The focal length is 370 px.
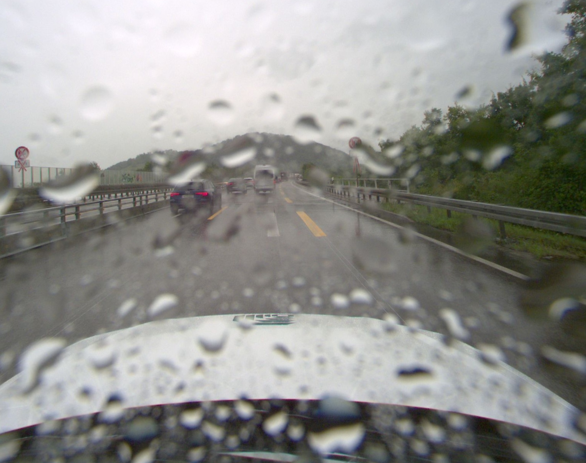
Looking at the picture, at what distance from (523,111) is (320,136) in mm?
16275

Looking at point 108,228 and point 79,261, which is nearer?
point 79,261

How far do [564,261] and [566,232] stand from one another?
2.09 ft

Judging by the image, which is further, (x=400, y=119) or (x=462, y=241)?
(x=400, y=119)

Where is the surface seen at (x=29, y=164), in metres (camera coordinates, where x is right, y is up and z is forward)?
(-14.30, 3.51, 18.55)

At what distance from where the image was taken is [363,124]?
68.8ft

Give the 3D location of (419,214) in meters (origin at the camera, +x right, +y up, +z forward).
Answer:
(3.71, 0.58, 11.67)

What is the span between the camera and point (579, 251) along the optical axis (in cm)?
730

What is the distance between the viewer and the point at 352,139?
2133 centimetres

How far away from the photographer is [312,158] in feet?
71.4

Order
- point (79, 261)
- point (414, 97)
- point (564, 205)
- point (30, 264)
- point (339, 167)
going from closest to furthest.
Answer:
1. point (30, 264)
2. point (79, 261)
3. point (564, 205)
4. point (414, 97)
5. point (339, 167)

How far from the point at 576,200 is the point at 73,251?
13.9 meters

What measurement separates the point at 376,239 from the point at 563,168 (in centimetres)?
1135

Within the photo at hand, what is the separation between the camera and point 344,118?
69.3ft

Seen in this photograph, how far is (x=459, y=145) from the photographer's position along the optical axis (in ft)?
91.3

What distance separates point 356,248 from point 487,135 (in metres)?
13.9

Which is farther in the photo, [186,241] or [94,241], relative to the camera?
[186,241]

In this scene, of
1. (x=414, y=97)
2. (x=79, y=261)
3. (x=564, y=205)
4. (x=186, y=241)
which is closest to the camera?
(x=79, y=261)

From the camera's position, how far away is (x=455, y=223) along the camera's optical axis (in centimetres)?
1031

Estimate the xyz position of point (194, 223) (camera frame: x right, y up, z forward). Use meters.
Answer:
(-3.27, 0.30, 12.04)

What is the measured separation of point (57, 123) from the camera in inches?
743

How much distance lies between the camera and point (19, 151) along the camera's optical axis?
18373 mm

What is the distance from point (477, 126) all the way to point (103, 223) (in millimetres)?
26635
